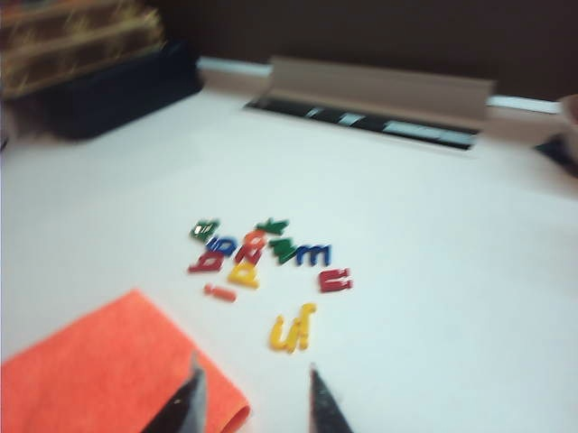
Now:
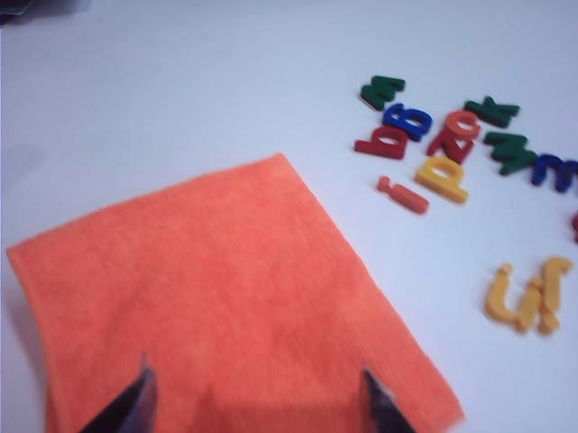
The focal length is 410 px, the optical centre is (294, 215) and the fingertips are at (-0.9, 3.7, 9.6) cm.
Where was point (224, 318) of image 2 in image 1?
[103, 400]
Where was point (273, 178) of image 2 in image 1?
[129, 306]
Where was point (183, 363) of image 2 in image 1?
[77, 431]
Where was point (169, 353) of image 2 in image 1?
[66, 428]
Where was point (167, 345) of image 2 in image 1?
[65, 424]
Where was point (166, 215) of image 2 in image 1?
[57, 349]
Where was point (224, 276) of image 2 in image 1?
[101, 375]
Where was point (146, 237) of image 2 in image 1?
[44, 367]
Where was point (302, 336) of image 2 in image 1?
[153, 396]
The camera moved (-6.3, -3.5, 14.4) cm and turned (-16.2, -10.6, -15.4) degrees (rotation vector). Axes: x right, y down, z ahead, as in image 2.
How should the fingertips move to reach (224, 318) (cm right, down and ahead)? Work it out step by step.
In image 1: (103, 400)
Lens distortion: small
With the camera's turn undone = (103, 400) rotated by (16.2, 10.6, 15.4) degrees = (176, 227)
Shift in y = 227 − 318 = -91 px
Pixels from centre = 227 − 215 = 12 px
Depth = (focal length × move down − pixels from centre × move ahead) / shift = (410 × (-3.5) − 12 × 14.4) / (-91) = (-1435 − 172.8) / (-91) = -1607.8 / (-91) = 17.7 cm
Right of the camera = (x − centre x) × depth / focal length = (224 − 294) × 17.7 / 410 = -3.0 cm
Down from the camera = (y − centre y) × depth / focal length = (318 − 215) × 17.7 / 410 = 4.4 cm
Offset = (right, down, depth) − fingertips = (-3.0, 4.4, 17.7) − (-0.9, 3.7, 9.6) = (-2.1, 0.7, 8.1) cm
If I closed now, would that point be between the fingertips? no
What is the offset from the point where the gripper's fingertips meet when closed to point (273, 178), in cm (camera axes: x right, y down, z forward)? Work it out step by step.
In image 1: (129, 306)
Lens distortion: small
With the camera's turn undone = (129, 306) rotated by (16.2, 10.6, 15.4) degrees = (211, 154)
Shift in x = 211 − 273 = -62 px
Pixels from centre = 211 − 294 = -83 px
Depth = (focal length × move right − pixels from centre × move ahead) / shift = (410 × (-6.3) − (-83) × 14.4) / (-62) = (-2583 − (-1195.2)) / (-62) = -1387.8 / (-62) = 22.4 cm
Right of the camera = (x − centre x) × depth / focal length = (273 − 294) × 22.4 / 410 = -1.1 cm
Down from the camera = (y − centre y) × depth / focal length = (178 − 215) × 22.4 / 410 = -2.0 cm
Offset = (right, down, depth) − fingertips = (-1.1, -2.0, 22.4) − (-0.9, 3.7, 9.6) = (-0.2, -5.7, 12.8) cm
If I closed now, would that point be between the fingertips? no
